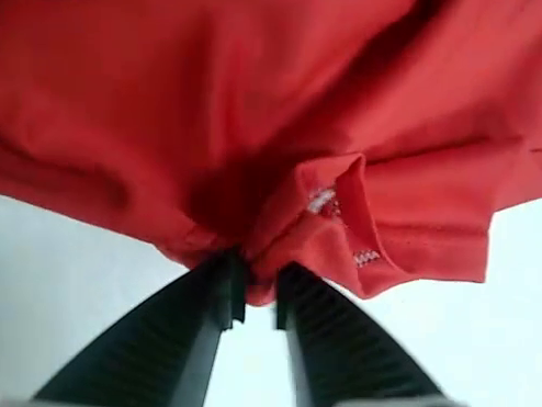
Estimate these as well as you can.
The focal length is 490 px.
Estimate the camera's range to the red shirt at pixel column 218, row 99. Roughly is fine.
0.14 meters
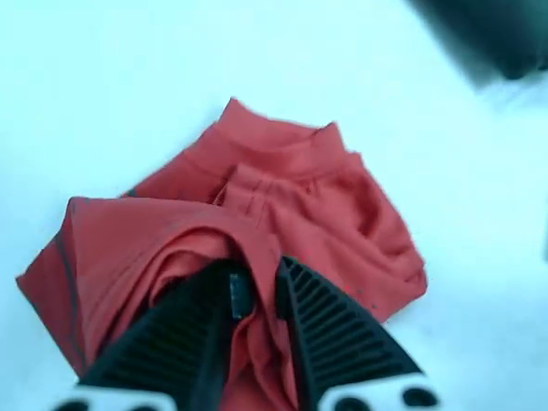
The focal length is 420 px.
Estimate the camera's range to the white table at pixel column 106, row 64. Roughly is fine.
0.23 meters
